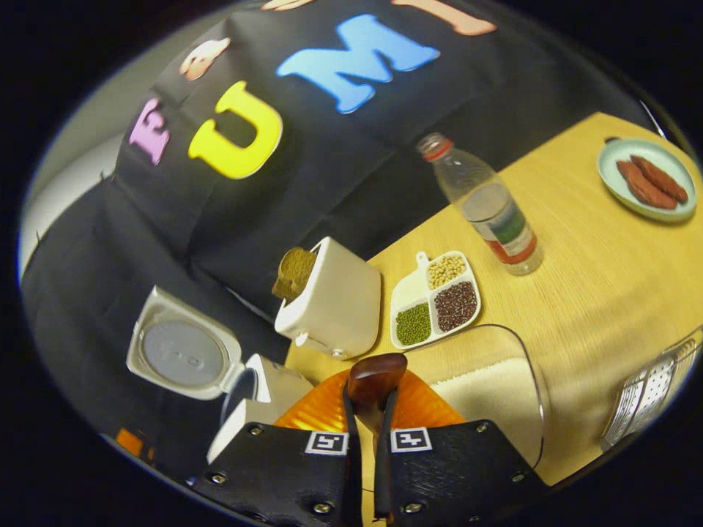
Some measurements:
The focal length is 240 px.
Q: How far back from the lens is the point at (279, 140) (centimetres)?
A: 58.4 centimetres, roughly.
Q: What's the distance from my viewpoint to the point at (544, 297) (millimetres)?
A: That's 203 millimetres.
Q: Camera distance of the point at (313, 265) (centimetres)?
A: Roughly 44.0 centimetres from the viewpoint.
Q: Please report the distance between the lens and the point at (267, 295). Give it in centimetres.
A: The depth is 88.1 centimetres.
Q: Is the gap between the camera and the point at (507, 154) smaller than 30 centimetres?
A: no
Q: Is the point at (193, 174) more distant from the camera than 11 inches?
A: yes
